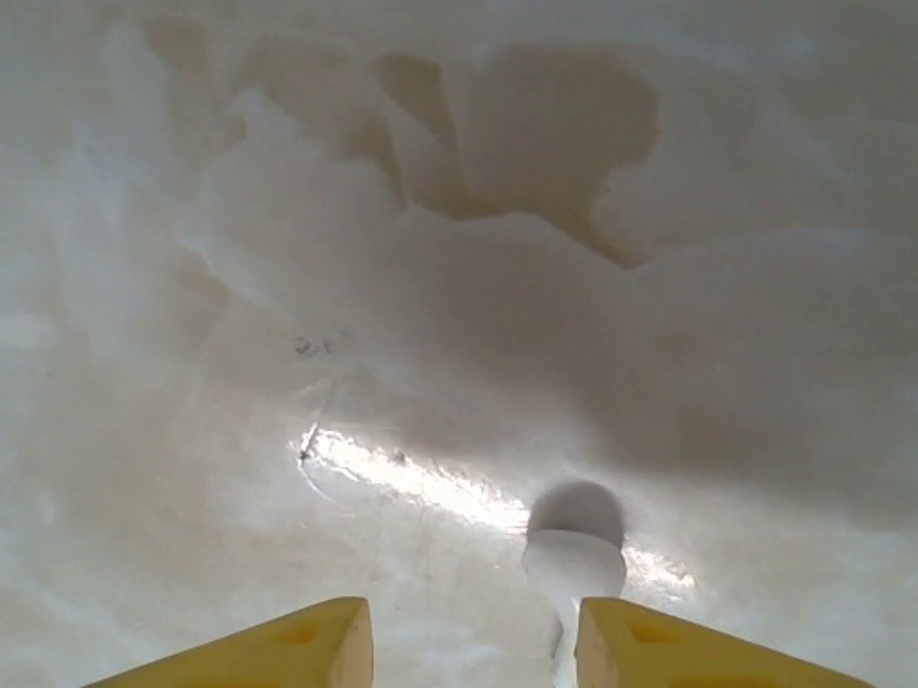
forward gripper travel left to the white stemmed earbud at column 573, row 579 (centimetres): 2.0
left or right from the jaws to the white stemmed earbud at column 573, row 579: right
